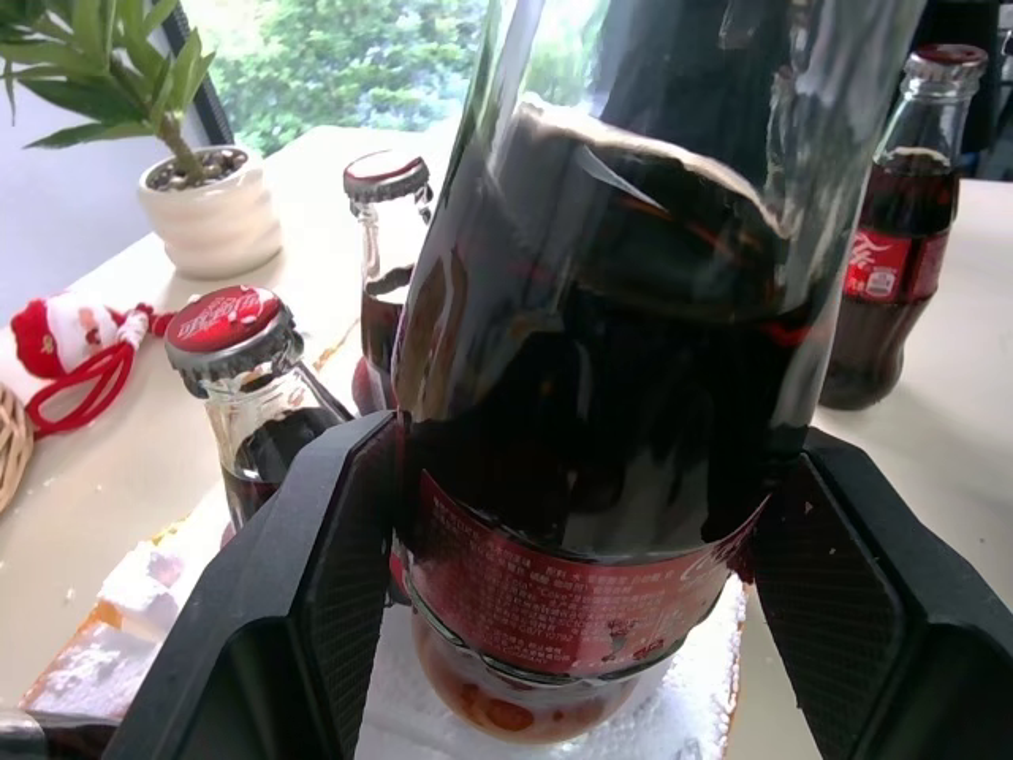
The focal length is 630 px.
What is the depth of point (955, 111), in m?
0.271
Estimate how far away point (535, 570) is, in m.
0.074
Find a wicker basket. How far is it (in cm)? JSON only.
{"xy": [16, 428], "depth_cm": 35.6}
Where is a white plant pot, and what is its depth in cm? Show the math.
Pixel: (219, 230)
Opposite edges: (155, 231), (269, 197)
Apparent size = √((269 - 155)² + (231 - 197)²) = 119 px
Real size ≈ 9.4 cm
Depth = focal length × real size / apparent size = 630 × 9.4 / 119 = 49.8 cm
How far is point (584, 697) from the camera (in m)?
0.100
